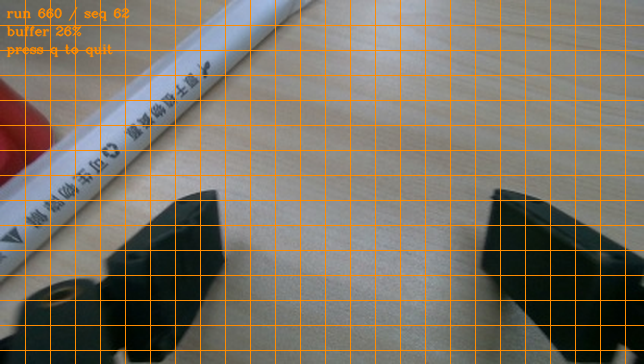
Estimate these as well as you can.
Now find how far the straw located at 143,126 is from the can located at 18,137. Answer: ~1.6 inches.
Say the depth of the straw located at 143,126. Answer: ~4.6 inches.
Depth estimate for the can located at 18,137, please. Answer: ~4.4 inches.
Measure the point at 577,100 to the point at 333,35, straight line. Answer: ~4.2 inches.
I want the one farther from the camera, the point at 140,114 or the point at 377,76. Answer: The point at 377,76.
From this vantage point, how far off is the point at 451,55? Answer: ~5.7 inches.
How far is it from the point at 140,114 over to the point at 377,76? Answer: ~3.7 inches.
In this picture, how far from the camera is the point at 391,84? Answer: ~5.5 inches.
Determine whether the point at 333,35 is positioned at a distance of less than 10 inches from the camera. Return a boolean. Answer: True
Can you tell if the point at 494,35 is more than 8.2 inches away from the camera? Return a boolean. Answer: False
